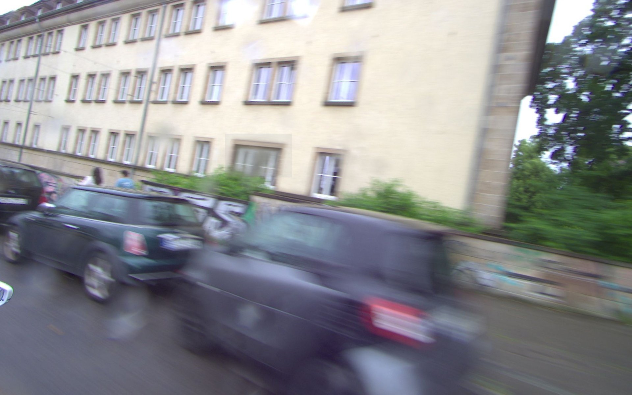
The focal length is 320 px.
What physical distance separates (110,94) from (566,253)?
83.9ft

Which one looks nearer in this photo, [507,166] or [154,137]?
[507,166]

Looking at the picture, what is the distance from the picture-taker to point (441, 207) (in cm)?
1084

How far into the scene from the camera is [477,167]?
34.0ft

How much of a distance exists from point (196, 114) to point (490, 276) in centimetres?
1574

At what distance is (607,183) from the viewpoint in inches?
845

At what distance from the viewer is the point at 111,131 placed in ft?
69.8

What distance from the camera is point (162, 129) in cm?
1861

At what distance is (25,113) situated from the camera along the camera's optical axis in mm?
28175

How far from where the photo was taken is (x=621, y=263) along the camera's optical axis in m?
6.55

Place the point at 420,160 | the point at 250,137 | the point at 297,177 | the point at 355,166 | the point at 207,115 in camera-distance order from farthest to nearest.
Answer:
1. the point at 207,115
2. the point at 250,137
3. the point at 297,177
4. the point at 355,166
5. the point at 420,160

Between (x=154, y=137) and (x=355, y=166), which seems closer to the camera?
(x=355, y=166)

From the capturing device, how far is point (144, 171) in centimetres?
1887

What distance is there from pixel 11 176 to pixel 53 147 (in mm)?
21306

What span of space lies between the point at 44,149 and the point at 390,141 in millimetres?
28018

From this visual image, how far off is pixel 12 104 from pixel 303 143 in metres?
32.5

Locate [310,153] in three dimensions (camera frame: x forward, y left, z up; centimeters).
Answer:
(1365, 31, 214)

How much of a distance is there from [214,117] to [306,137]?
585 centimetres

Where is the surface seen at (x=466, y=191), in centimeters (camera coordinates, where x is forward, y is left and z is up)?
(1057, -486, 46)

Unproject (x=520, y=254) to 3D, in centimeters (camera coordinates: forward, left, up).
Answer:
(716, -448, -102)

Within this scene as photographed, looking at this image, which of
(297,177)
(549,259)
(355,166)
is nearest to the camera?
(549,259)

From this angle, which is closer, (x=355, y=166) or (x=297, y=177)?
(x=355, y=166)

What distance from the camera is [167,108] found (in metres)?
18.6
